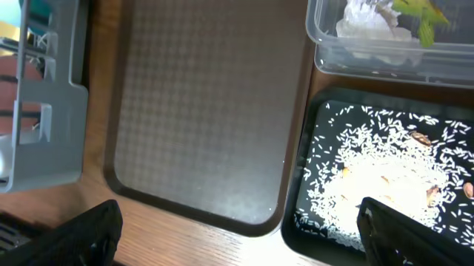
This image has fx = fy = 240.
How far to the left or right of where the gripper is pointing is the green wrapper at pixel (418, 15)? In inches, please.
4.8 in right
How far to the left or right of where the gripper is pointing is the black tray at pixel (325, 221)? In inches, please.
4.2 in right
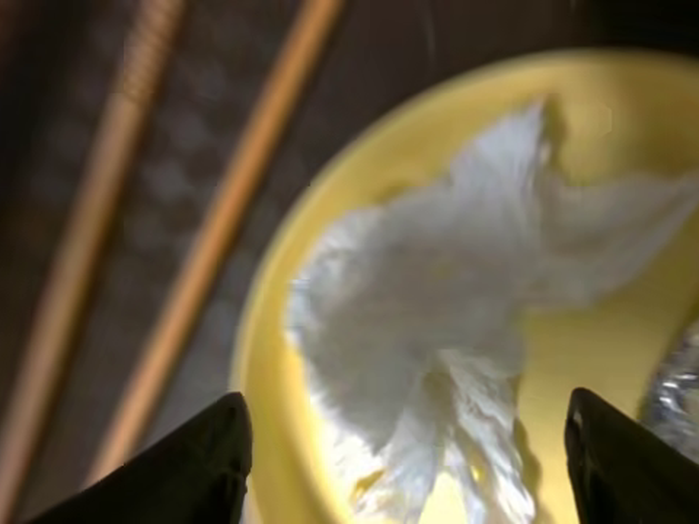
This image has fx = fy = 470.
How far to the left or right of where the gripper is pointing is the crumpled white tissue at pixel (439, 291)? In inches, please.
0.5 in right
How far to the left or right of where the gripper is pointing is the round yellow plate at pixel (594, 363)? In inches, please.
2.2 in right
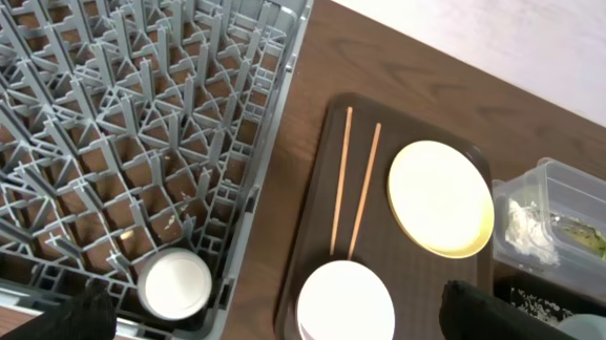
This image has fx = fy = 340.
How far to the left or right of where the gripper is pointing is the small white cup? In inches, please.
3.3 in left
